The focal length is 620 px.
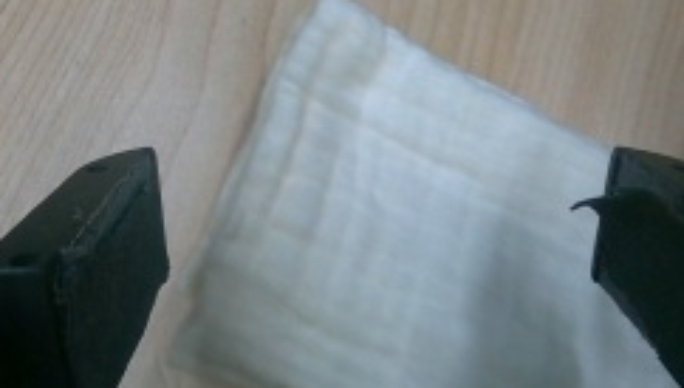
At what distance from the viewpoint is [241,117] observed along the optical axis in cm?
14.5

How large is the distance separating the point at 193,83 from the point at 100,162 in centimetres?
5.7

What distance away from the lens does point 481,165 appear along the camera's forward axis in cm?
14.3

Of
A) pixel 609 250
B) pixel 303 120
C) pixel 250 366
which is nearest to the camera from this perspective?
pixel 609 250

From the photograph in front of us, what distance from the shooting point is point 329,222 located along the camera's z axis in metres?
0.137

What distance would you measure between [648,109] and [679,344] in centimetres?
8.3

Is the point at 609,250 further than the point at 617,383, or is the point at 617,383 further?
the point at 617,383

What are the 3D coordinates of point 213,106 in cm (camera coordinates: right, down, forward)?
(-3.1, -2.1, 14.6)

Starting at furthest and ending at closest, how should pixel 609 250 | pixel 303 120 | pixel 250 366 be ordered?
pixel 303 120
pixel 250 366
pixel 609 250

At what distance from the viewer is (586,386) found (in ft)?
0.414

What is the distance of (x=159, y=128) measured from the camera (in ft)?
0.471

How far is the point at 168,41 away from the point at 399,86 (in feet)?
0.192

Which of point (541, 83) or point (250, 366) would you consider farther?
point (541, 83)

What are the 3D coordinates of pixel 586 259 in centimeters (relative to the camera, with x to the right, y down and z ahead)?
(5.4, 1.4, 13.6)

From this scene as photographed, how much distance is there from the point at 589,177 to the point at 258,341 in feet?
0.275

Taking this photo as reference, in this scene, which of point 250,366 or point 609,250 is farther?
point 250,366

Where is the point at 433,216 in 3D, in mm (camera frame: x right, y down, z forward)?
(21, 5, 138)

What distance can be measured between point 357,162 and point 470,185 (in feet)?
0.087

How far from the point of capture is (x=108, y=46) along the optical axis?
0.495 ft

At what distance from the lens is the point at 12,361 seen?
0.225 feet

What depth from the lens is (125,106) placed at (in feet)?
0.476

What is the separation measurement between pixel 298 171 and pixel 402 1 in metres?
0.055

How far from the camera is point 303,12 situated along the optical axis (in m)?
0.156
